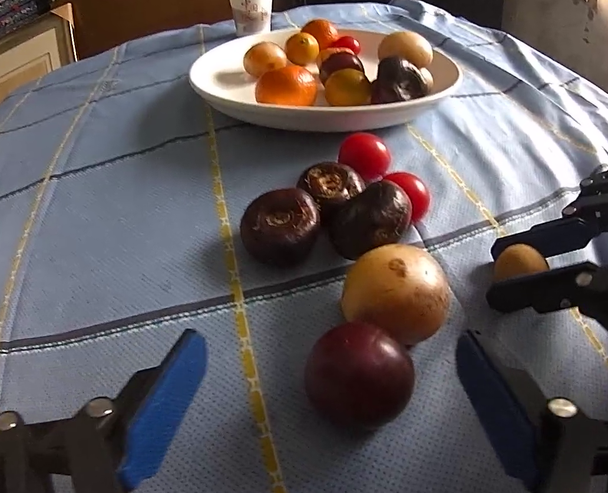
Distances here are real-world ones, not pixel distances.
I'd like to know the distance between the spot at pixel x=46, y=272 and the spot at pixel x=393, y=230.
20.9 centimetres
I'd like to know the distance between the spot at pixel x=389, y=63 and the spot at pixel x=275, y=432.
25.3 centimetres
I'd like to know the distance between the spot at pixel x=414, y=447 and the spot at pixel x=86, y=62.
71.9 centimetres
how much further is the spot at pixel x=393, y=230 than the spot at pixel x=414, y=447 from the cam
4.5 centimetres
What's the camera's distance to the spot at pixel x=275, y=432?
12.8 centimetres
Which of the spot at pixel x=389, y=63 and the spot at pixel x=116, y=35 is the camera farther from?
the spot at pixel x=116, y=35
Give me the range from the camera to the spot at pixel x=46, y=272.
18.9 centimetres
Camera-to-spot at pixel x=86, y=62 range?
51.2 centimetres
